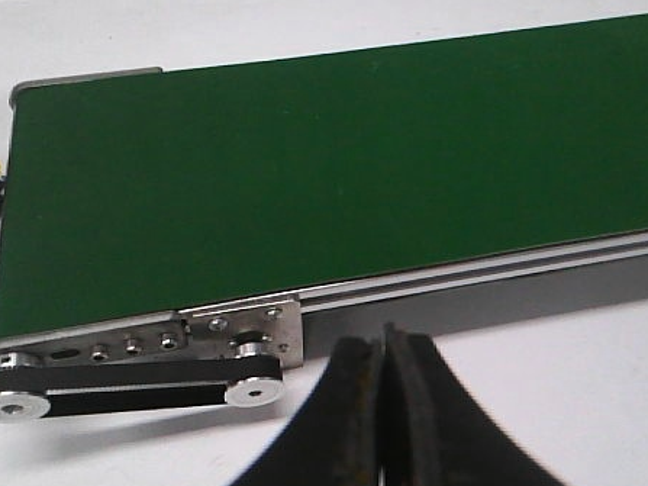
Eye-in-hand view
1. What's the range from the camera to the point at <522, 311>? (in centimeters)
38.2 cm
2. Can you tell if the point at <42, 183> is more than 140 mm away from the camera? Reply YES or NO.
YES
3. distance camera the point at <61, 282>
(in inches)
12.7 in
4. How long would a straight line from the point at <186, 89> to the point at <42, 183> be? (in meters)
0.088 m
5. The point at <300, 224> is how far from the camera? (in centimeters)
33.7 cm
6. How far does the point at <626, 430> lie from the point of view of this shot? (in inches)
13.5 in
